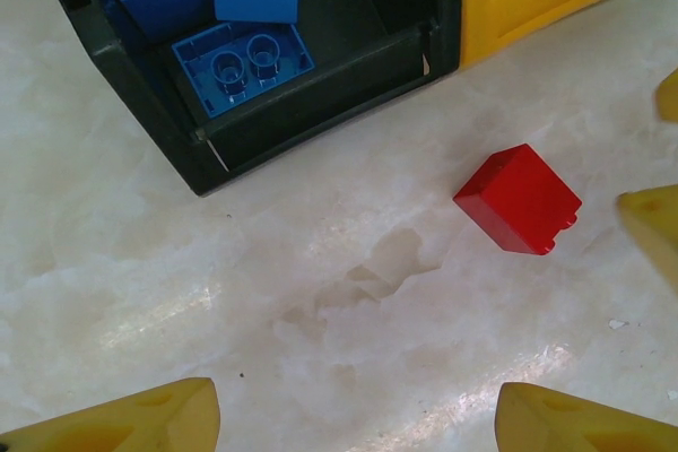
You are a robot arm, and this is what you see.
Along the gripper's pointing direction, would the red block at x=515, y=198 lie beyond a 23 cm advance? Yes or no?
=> no
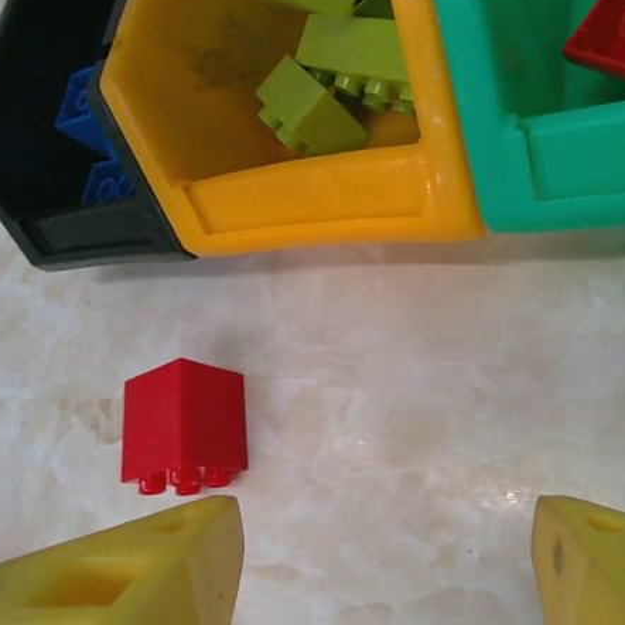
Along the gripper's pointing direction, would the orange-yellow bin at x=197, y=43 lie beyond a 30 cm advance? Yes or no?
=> no
